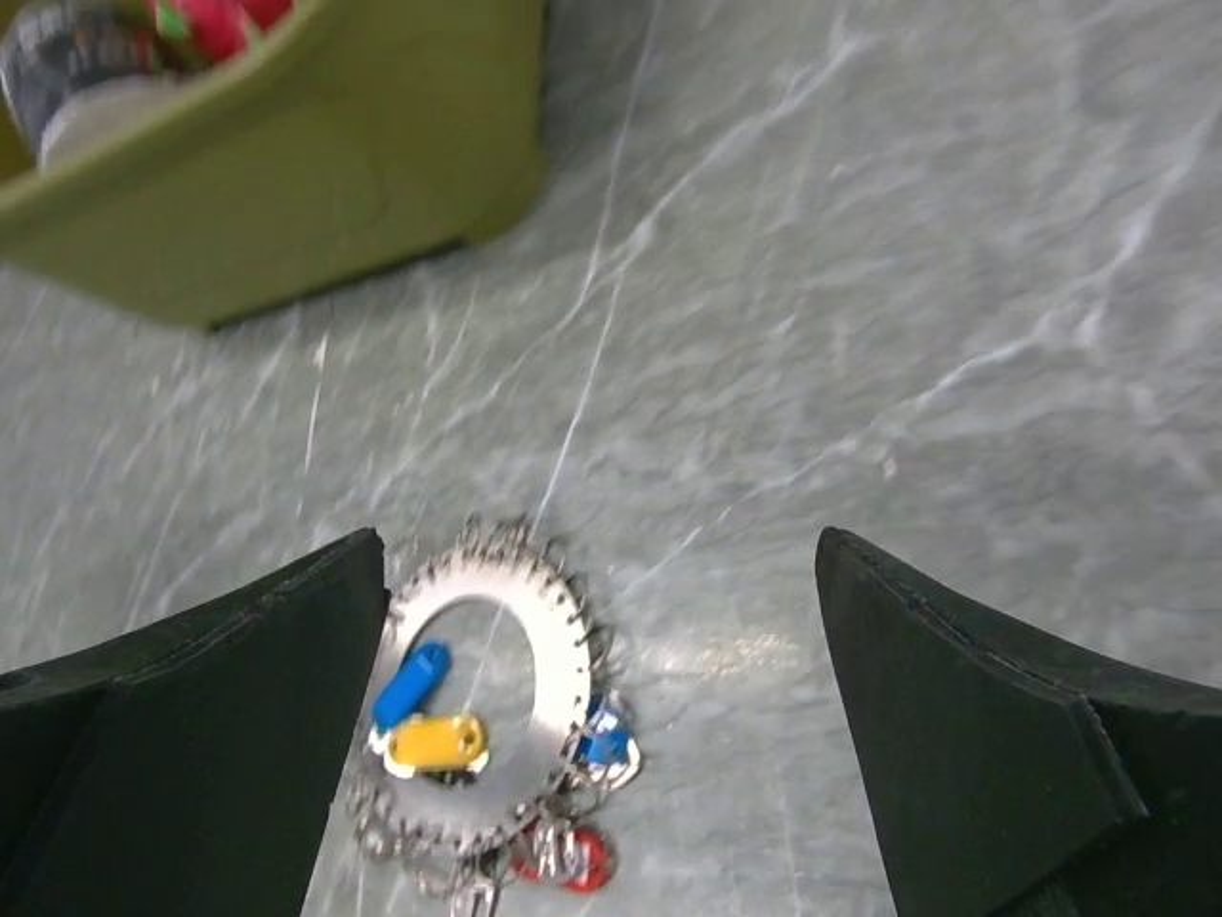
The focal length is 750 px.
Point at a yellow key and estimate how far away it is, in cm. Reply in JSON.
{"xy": [436, 744], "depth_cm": 34.3}
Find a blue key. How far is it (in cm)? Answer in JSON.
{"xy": [413, 681], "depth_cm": 36.1}
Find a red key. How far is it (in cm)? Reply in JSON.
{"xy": [579, 860], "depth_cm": 30.0}
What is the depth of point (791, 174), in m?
0.373
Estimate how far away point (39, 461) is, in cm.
61.0
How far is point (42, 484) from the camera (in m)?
0.594
